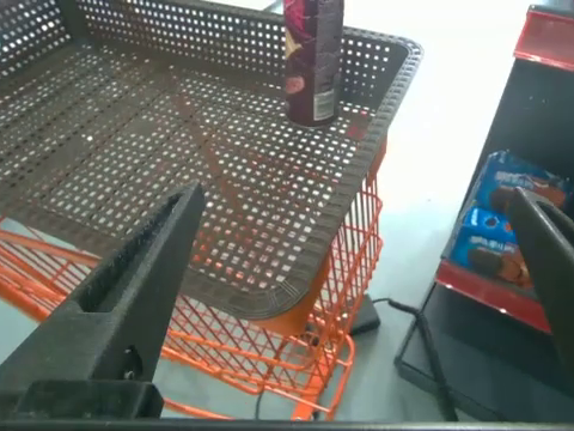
<question>Depth estimate for the basket can seen at (x=313, y=60), please. (Unit: inches) Number only.</question>
<answer>14.6</answer>
<question>Camera distance of the spot at (x=488, y=186), in inches? Number only.</question>
<answer>24.9</answer>
<question>Estimate the camera's range to the spot at (x=323, y=82). (Unit: inches) Number only.</question>
<answer>15.4</answer>
<question>9 inches: is the spot at (x=158, y=23) farther than that from the camera?</question>
<answer>yes</answer>
<question>Find the depth of the spot at (x=371, y=307). (Unit: inches) Number only.</question>
<answer>40.3</answer>
<question>In this picture, how far from the camera is the spot at (x=384, y=70), in inches? Number only.</question>
<answer>17.1</answer>
<question>hey which is further back, the spot at (x=565, y=304) or the spot at (x=209, y=165)</question>
<answer>spot at (x=209, y=165)</answer>
